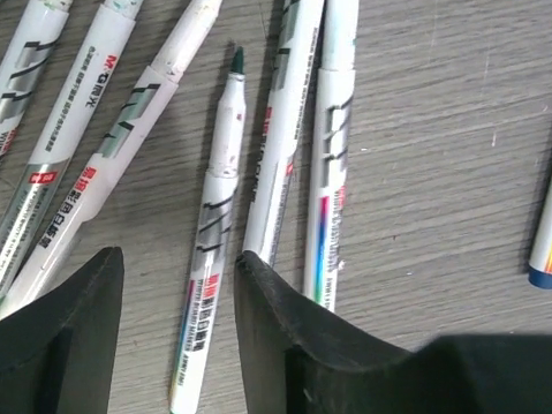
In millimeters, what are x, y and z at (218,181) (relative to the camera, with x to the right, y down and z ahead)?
(-17, -7, 146)

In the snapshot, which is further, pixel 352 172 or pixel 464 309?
pixel 464 309

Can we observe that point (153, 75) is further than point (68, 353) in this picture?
Yes

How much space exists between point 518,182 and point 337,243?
0.07 meters

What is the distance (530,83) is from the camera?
16.8cm

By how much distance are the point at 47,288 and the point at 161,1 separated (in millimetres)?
92

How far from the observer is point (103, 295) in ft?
0.35

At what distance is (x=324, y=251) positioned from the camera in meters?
0.17

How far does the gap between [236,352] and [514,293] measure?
4.19 inches

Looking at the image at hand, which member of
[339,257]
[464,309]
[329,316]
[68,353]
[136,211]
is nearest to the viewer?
[68,353]

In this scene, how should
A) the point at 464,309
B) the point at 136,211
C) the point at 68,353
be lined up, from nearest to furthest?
the point at 68,353
the point at 136,211
the point at 464,309

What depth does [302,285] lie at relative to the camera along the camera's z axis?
7.03 inches

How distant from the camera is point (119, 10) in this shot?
119mm

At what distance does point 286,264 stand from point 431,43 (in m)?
0.08

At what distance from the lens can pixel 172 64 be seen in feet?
0.42

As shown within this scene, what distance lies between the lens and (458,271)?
0.19m

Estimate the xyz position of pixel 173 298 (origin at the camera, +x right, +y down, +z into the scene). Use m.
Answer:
(-0.035, 0.031, 0.167)

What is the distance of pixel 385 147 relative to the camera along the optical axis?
0.539ft

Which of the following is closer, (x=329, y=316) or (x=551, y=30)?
(x=329, y=316)

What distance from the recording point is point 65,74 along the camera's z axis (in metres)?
0.13

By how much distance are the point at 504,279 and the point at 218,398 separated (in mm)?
115

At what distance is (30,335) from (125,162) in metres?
0.07

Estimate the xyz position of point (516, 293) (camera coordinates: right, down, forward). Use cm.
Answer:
(8.8, 3.2, 20.5)
